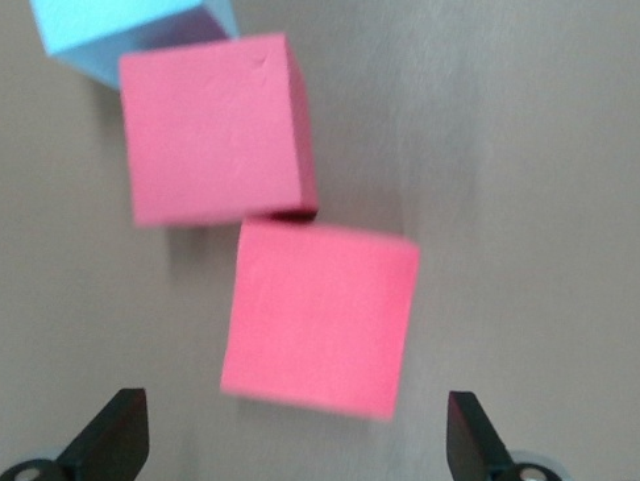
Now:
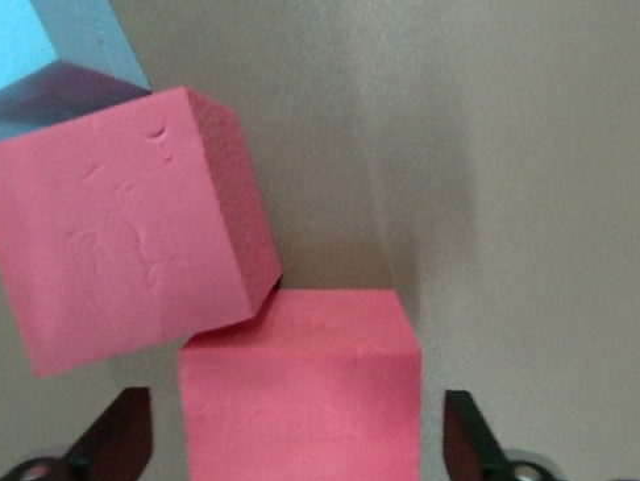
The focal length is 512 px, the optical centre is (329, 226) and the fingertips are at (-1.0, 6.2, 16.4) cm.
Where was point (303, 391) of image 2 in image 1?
[328, 269]
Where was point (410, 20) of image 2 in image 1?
[448, 32]
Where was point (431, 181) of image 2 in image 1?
[447, 156]
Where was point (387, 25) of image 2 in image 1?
[430, 34]
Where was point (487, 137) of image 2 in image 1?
[496, 129]
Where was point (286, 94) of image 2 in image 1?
[345, 71]
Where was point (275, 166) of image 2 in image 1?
[327, 126]
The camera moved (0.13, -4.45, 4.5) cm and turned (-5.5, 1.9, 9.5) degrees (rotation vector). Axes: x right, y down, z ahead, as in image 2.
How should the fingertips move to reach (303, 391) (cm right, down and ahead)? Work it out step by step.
Match in image 1: (328, 269)
Lens distortion: small
Without the rotation = (328, 269) rotated by (5.5, -1.9, -9.5) degrees = (314, 221)
Shift in y = 221 - 391 = -170 px
Pixels from centre = 221 - 226 = -5 px
Depth = (focal length * move down - pixels from centre * move ahead) / shift = (512 * (-4.45) - (-5) * 4.5) / (-170) = (-2278.4 - (-22.5)) / (-170) = -2255.9 / (-170) = 13.3 cm
Right of the camera = (x - centre x) * depth / focal length = (303 - 329) * 13.3 / 512 = -0.7 cm
Down from the camera = (y - centre y) * depth / focal length = (391 - 226) * 13.3 / 512 = 4.3 cm
From the fingertips = (right, down, depth) - fingertips = (-0.7, 4.3, 13.3) - (-1.0, 6.2, 16.4) = (0.3, -1.9, -3.1) cm
Between the fingers? no
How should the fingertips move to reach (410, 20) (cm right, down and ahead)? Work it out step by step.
Match in image 1: (448, 32)
Lens distortion: small
Without the rotation = (448, 32) rotated by (5.5, -1.9, -9.5) degrees = (396, -41)
Shift in y = -41 - 20 = -61 px
Pixels from centre = -41 - 226 = -267 px
Depth = (focal length * move down - pixels from centre * move ahead) / shift = (512 * (-4.45) - (-267) * 4.5) / (-61) = (-2278.4 - (-1201.5)) / (-61) = -1076.9 / (-61) = 17.7 cm
Right of the camera = (x - centre x) * depth / focal length = (410 - 329) * 17.7 / 512 = 2.8 cm
Down from the camera = (y - centre y) * depth / focal length = (20 - 226) * 17.7 / 512 = -7.1 cm
From the fingertips = (right, down, depth) - fingertips = (2.8, -7.1, 17.7) - (-1.0, 6.2, 16.4) = (3.8, -13.3, 1.3) cm
Between the fingers? no
